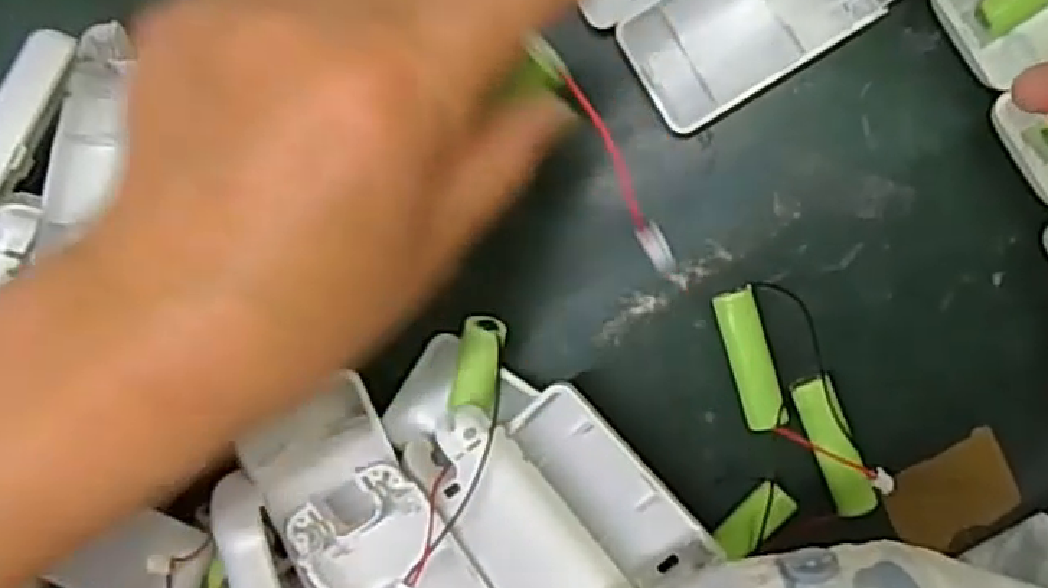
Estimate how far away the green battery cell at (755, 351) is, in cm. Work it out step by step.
Edges: (730, 291), (771, 432)
Real size: about 5.2 cm
Apparent size = sqrt((771 - 730)^2 + (432 - 291)^2) = 147 px
Focal length: about 920 px
Distance from the camera = focal length * real size / apparent size = 920 * 5.2 / 147 = 32.5 cm
